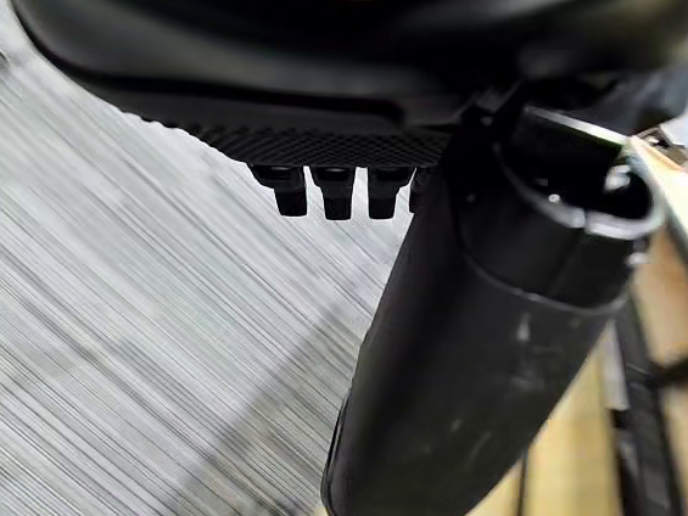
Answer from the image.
Input: Which is closest to the camera between the spot at pixel (169,411) and the spot at pixel (369,509)? Tell me briefly.
Output: The spot at pixel (369,509) is the nearer one.
Input: i need the depth for the spot at pixel (3,303)
Use inches. Tell me briefly.
Output: 23.3 inches or so.
Input: What's the distance to the spot at pixel (334,514) from the camera position in inches? Tell me briefly.
Output: The camera is 3.8 inches from the spot at pixel (334,514).
Input: From where this photo was taken, how far away is the spot at pixel (413,504) in inches? Tell me briefly.
Output: Around 3.2 inches.
